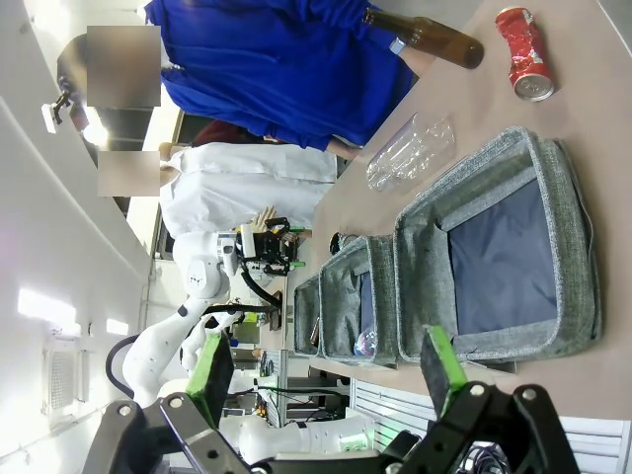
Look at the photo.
### From this vantage point, how far off is the Can basket at pixel (578, 248)?
26 centimetres.

### From the viewpoint of this shot, is the point at (52, 170) under 500 centimetres away?
Yes.

### What depth does the camera see the point at (528, 249) at?
36 centimetres.

